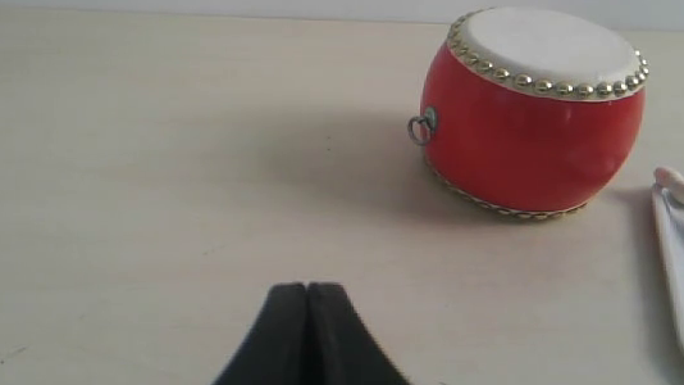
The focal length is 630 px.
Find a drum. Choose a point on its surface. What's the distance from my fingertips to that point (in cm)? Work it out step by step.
Where the fingertips would meet: at (308, 329), depth ≈ 12.0 cm
Drum: at (525, 125), depth ≈ 37.1 cm
Forward = object depth - fingertip depth = 37.1 - 12.0 = 25.1 cm
Right of the fingertips ≈ 13.1 cm
Down from the fingertips ≈ -5.3 cm
Total distance = √(forward² + right² + down²) = √(25.1² + 13.1² + (-5.3)²) = 28.8 cm
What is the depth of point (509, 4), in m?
0.675
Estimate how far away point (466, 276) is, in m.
0.373
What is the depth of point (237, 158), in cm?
45.4
